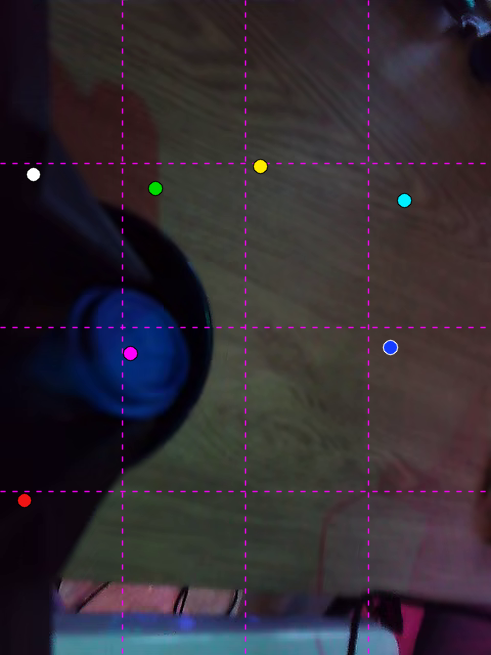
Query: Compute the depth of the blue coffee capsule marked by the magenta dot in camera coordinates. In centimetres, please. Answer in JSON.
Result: {"result_cm": 10.5}
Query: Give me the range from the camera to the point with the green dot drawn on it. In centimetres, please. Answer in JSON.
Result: {"result_cm": 23.4}
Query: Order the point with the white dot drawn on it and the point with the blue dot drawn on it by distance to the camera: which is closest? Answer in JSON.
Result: {"result": "point with the white dot drawn on it"}
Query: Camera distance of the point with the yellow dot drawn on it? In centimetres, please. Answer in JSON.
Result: {"result_cm": 26.4}
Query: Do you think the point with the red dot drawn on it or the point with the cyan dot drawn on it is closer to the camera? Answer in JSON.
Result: {"result": "point with the red dot drawn on it"}
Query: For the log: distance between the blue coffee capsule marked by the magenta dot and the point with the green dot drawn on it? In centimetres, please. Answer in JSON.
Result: {"result_cm": 15.2}
